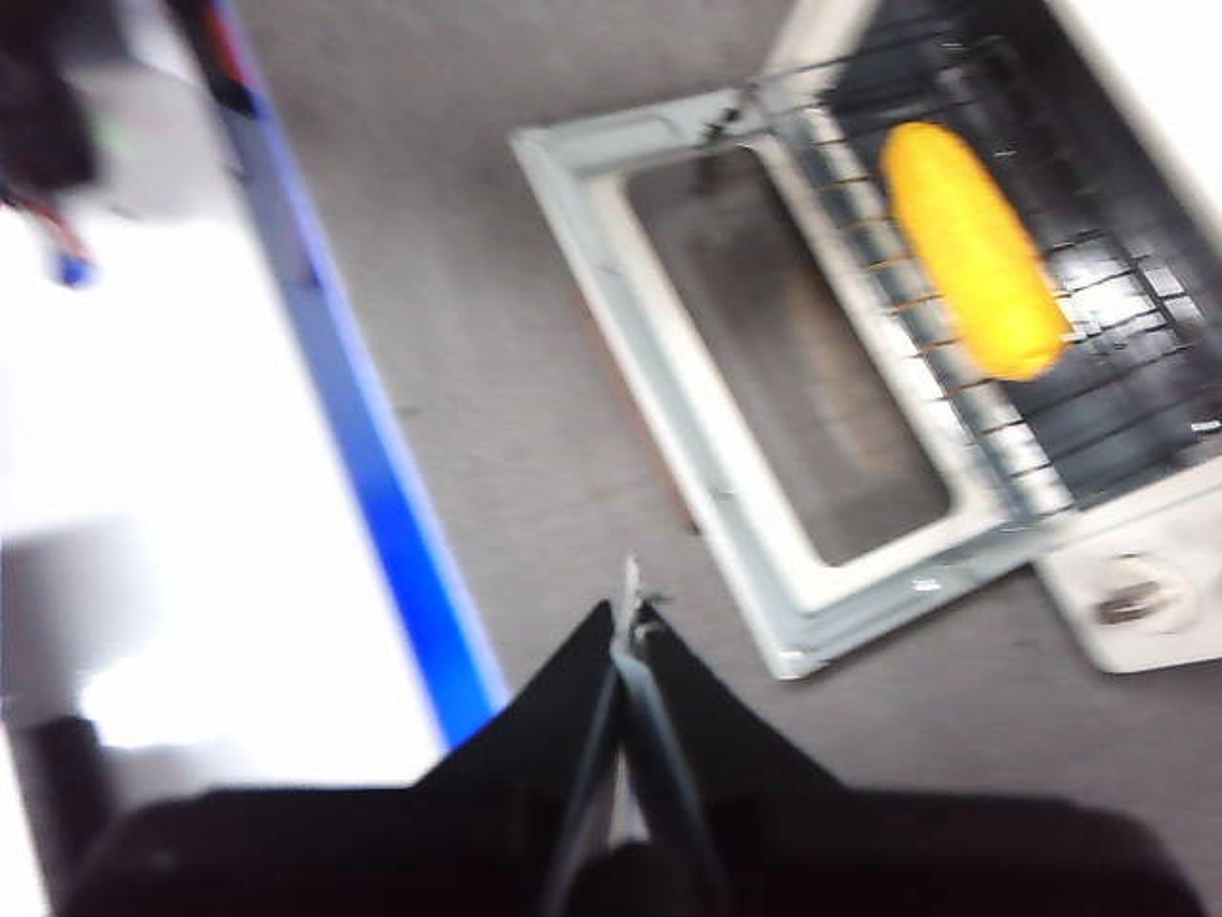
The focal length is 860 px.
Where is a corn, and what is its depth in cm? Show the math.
Location: (970, 249)
Edge pixels: (906, 123), (1041, 375)
Size in pixels = sqrt((1041 - 906)^2 + (375 - 123)^2) = 286 px
Physical size: about 13.8 cm
Distance = focal length * physical size / size in pixels = 860 * 13.8 / 286 = 41.5 cm
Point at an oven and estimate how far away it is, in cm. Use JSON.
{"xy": [1146, 593], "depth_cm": 37.7}
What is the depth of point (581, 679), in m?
0.101
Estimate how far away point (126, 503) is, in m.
0.372
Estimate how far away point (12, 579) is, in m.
0.352
